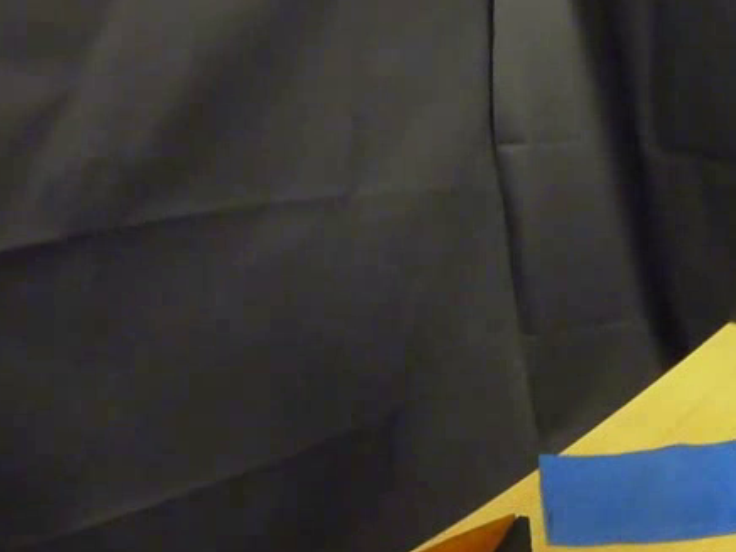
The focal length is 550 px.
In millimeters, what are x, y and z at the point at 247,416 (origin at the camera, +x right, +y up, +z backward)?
(-185, -207, -730)

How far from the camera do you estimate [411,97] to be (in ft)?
2.461

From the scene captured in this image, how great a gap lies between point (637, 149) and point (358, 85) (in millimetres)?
455

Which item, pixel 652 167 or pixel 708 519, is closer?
pixel 708 519

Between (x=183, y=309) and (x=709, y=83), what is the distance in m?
0.799

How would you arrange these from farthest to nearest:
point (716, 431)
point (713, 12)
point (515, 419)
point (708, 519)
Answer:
point (515, 419)
point (713, 12)
point (716, 431)
point (708, 519)

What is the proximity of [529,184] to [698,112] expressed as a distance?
29.7 cm

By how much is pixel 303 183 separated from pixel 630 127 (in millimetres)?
518

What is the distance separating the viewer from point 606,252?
0.852m

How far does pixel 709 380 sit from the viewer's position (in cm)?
58.2

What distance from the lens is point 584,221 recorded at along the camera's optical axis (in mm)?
841

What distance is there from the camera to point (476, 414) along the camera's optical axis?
2.887ft

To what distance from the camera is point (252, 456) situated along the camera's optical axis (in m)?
0.735

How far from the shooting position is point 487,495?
91.2cm

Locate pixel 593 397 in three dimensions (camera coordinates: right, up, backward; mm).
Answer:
(414, -266, -932)

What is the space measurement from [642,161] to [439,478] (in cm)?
69.3

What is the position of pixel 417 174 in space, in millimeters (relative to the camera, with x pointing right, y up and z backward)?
(67, 164, -780)

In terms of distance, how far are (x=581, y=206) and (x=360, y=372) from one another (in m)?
0.466

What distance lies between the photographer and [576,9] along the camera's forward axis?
73.7 centimetres

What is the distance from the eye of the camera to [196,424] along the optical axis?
2.292 feet

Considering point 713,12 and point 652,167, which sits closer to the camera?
point 713,12

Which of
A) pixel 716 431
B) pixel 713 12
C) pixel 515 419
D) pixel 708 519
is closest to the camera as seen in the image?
pixel 708 519
